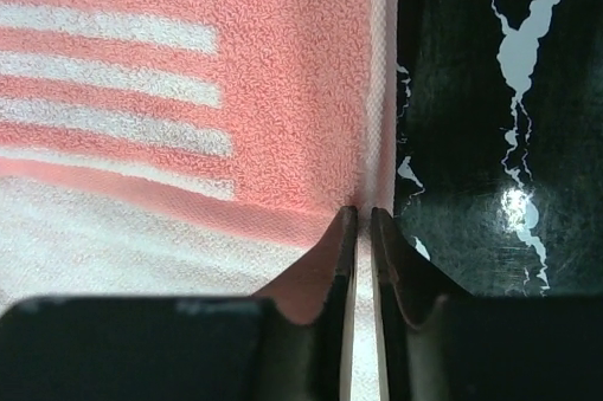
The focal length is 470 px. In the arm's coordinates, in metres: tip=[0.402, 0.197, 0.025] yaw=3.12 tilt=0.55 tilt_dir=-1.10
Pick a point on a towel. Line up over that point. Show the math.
Towel: at (191, 23)
Going straight down, the gripper lands at: (367, 212)
Gap right in the image ≈ -0.053 m
Gap up in the image ≈ 0.060 m
Image right, in the arm's axes = (cos(yaw), sin(yaw)) = (cos(3.12), sin(3.12)) = (-1.000, 0.022)
Image up, in the arm's axes = (-sin(yaw), cos(yaw)) = (-0.022, -1.000)
Move = gap right × image right + gap up × image up = -0.053 × (-1.000, 0.022) + 0.060 × (-0.022, -1.000) = (0.052, -0.061) m
Goal = tip + move = (0.402, 0.197) + (0.052, -0.061) = (0.454, 0.136) m
Length of the move = √(0.052² + (-0.061)²) = 0.080 m
Lined up already (within 0.02 m)? 0.080 ≥ 0.02, so no
